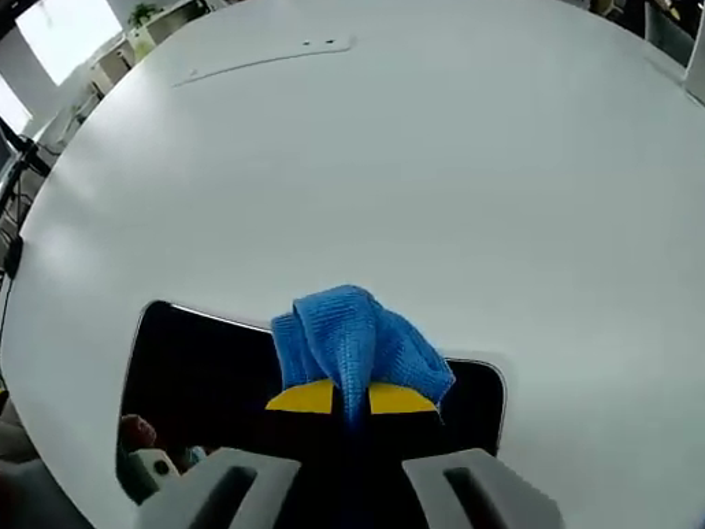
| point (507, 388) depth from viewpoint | 12.0 centimeters. |
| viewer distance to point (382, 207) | 17.4 centimeters. |
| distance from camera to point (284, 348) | 11.3 centimeters. |
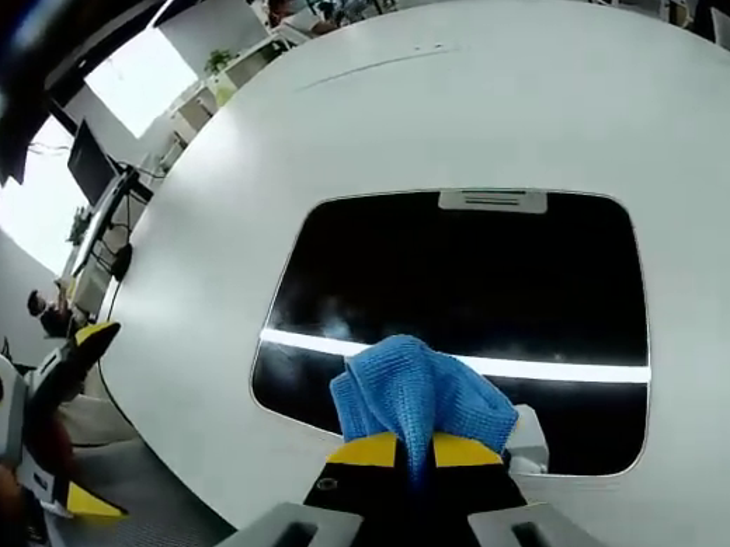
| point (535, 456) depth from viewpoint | 9.3 centimeters. |
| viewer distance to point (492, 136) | 20.6 centimeters. |
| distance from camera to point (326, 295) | 18.7 centimeters. |
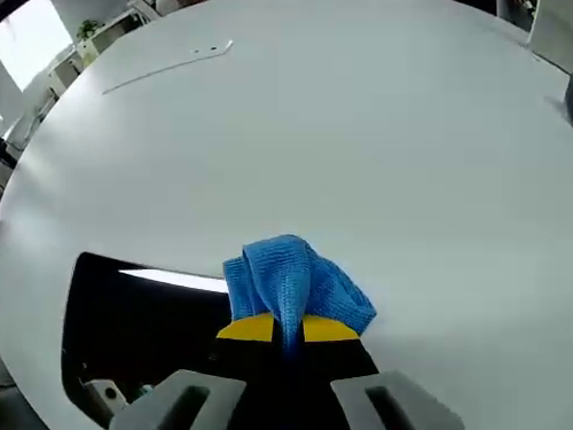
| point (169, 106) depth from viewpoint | 25.3 centimeters. |
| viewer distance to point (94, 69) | 49.7 centimeters. |
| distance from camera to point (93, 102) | 33.8 centimeters. |
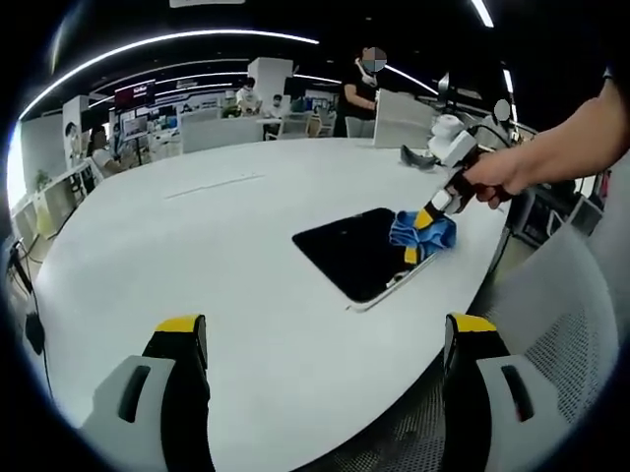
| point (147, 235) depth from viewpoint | 31.4 centimeters. |
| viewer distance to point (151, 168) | 76.2 centimeters. |
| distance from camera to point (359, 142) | 128.2 centimeters. |
